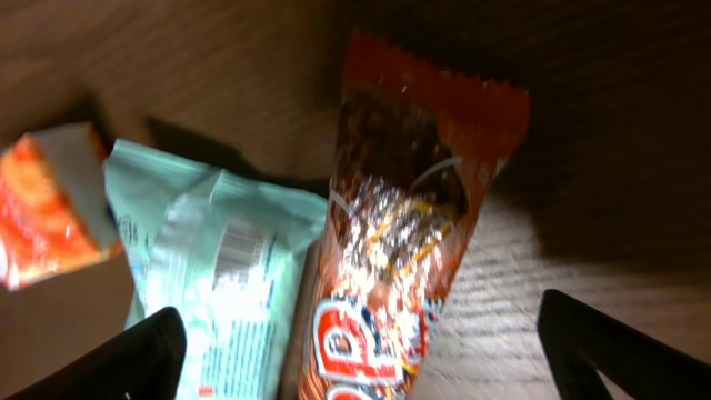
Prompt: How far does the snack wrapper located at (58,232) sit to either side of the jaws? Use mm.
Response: 115 millimeters to the left.

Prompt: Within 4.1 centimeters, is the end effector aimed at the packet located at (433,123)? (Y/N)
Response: N

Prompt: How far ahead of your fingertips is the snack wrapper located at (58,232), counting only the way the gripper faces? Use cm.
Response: 4.8 centimeters more.

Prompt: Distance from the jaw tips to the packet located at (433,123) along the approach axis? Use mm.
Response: Around 20 millimeters to go.

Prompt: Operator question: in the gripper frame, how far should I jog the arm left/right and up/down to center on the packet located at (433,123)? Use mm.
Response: It's 21 millimeters to the right and 50 millimeters up.

